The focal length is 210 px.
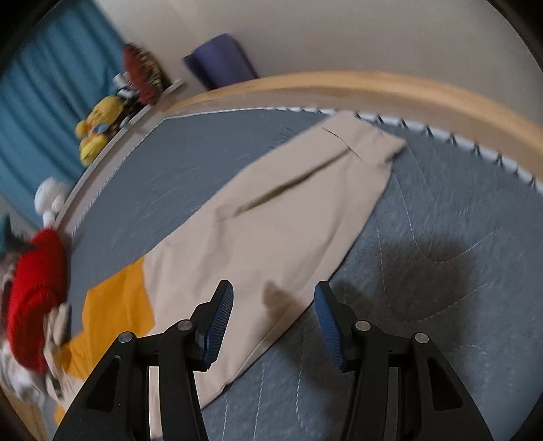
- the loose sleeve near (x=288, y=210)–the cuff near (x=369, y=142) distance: 106 mm
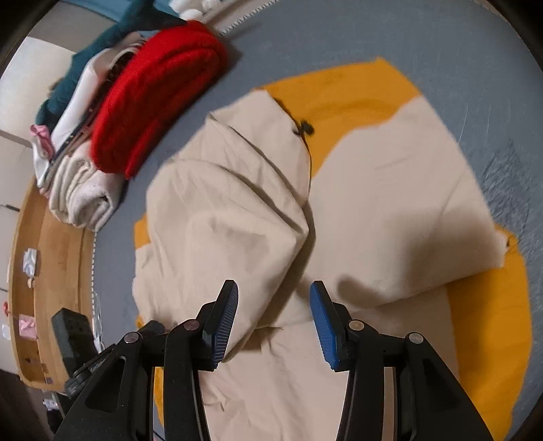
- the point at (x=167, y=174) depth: 299 mm
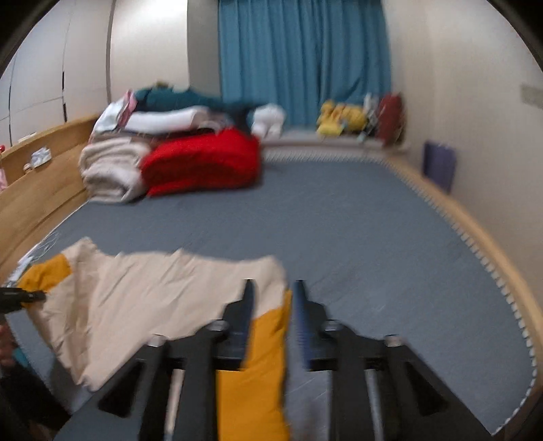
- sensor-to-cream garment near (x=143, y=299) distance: 377 mm
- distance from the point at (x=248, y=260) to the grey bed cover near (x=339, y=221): 324 mm
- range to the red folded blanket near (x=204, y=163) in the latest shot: 818 mm
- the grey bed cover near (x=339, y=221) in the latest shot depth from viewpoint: 657 mm
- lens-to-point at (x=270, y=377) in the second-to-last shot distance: 176 mm
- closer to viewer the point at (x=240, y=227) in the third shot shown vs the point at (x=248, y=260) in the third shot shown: The point at (x=248, y=260) in the third shot shown
